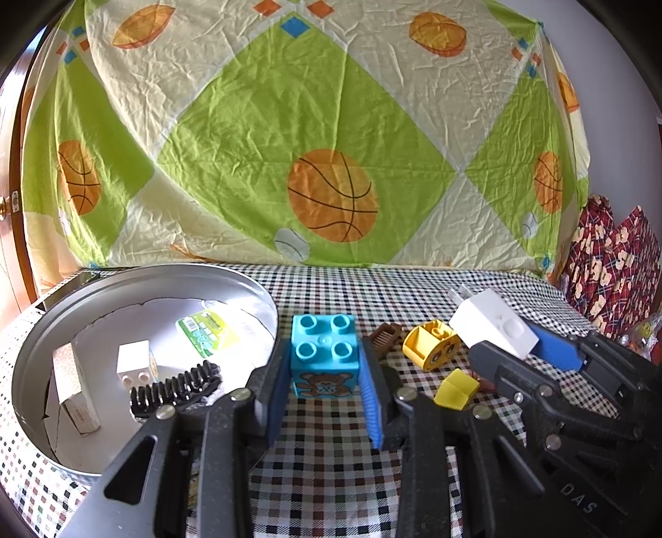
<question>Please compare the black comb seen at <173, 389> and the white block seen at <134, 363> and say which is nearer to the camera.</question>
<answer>The black comb</answer>
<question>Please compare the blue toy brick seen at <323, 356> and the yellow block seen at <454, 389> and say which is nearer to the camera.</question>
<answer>The blue toy brick</answer>
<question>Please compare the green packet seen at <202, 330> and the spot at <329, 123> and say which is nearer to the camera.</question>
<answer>The green packet seen at <202, 330></answer>
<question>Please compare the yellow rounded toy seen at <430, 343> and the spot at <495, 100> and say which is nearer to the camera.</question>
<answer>The yellow rounded toy seen at <430, 343></answer>
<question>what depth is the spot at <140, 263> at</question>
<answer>39.2 cm</answer>
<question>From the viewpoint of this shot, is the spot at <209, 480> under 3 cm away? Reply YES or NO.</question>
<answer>NO</answer>
